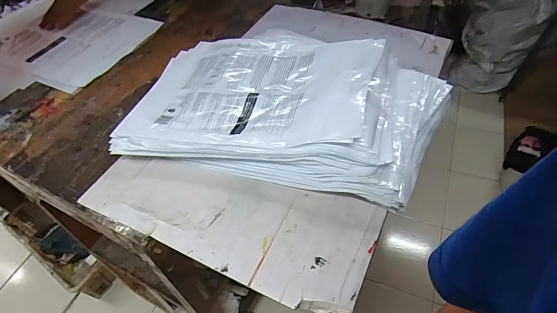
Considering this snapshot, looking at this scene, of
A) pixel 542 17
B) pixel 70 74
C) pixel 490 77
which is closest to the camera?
pixel 70 74

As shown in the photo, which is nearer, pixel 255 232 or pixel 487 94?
pixel 255 232

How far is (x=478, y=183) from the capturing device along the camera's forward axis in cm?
152.4

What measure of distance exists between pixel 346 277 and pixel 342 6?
160.2 centimetres

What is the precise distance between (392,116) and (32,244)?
139.2 cm

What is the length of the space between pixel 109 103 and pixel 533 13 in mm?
1762

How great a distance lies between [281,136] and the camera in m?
0.578

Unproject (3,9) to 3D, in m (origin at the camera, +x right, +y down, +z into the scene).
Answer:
(-0.869, -0.464, 1.117)

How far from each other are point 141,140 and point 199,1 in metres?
0.613

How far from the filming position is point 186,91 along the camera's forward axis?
0.725 meters

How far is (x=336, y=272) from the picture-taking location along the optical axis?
1.579ft

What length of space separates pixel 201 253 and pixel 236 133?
205 mm

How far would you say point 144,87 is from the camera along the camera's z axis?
793 mm

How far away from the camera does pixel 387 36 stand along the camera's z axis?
84.5cm

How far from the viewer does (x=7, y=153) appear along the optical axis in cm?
68.9

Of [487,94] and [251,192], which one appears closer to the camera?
[251,192]

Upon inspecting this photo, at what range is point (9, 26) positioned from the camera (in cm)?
111.6

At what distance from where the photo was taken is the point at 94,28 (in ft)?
3.234

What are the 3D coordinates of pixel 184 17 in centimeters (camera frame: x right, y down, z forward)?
(-25.1, -37.3, 94.5)

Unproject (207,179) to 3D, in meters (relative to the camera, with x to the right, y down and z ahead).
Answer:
(-0.118, 0.039, 0.586)

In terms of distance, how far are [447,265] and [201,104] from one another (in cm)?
50.8

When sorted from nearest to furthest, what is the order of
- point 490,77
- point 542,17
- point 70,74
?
point 70,74 → point 542,17 → point 490,77

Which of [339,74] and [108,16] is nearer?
[339,74]
